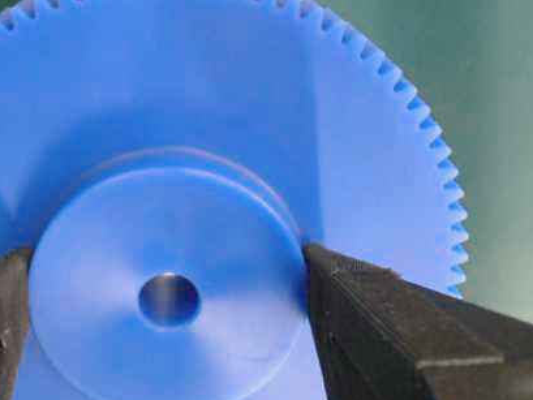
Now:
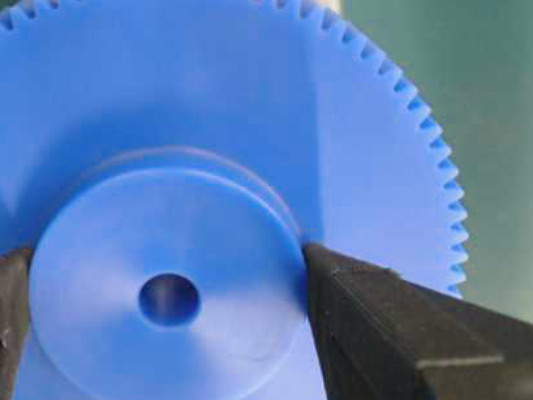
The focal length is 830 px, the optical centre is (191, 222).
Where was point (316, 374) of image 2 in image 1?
moved
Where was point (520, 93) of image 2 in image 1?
[482, 82]
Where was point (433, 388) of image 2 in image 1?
on the gripper
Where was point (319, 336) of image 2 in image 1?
on the gripper
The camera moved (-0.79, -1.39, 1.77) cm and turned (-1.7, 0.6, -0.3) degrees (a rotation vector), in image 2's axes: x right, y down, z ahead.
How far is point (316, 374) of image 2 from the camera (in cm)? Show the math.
In image 1: it moved, so can't triangulate
Depth by eye ≈ 15.9 cm
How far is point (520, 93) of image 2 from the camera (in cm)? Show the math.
In image 1: (482, 82)
Lens distortion: small
Without the rotation = (482, 82) rotated by (1.7, -0.6, 0.3) degrees = (475, 59)
Disparity in x = 475 - 520 = -45 px
Pixels from centre = 475 - 191 = 284 px
Depth = (focal length · move right - pixels from centre · move ahead) / disparity = (830 · (-0.79) - 284 · 1.77) / (-45) = (-655.7 - 502.68) / (-45) = -1158.38 / (-45) = 25.7 cm
